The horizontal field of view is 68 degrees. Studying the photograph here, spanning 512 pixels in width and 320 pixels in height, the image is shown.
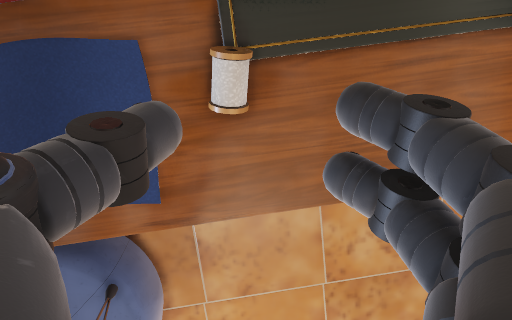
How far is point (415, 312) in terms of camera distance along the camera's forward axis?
1327 millimetres

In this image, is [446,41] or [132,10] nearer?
[132,10]

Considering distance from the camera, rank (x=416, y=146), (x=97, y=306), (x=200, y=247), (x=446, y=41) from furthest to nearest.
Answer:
(x=200, y=247)
(x=97, y=306)
(x=446, y=41)
(x=416, y=146)

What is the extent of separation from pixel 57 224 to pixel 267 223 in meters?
1.103

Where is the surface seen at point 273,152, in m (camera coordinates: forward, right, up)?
(0.331, 0.015, 0.007)

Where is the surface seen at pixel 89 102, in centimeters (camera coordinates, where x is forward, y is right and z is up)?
(30.5, -13.4, 4.6)

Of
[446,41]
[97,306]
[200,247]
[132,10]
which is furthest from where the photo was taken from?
[200,247]

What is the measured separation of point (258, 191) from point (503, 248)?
27.9cm

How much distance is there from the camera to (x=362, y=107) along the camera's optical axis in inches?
5.29

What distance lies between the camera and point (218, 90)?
0.284 m

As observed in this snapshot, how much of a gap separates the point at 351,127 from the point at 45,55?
0.849 feet

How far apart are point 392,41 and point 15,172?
0.966 ft

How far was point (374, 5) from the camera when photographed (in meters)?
0.300

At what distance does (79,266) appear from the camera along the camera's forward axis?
3.139 feet

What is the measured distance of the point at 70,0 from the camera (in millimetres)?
285

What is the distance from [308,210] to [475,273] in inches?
44.70

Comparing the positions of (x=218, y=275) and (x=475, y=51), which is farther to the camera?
(x=218, y=275)

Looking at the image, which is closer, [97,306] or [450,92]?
[450,92]

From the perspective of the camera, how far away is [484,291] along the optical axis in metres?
0.059

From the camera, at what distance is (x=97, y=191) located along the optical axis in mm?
108

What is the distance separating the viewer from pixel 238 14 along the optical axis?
0.960 ft

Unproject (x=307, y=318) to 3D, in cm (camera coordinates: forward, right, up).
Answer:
(129.2, 17.6, -54.2)

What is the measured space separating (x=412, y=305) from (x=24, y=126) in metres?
1.360
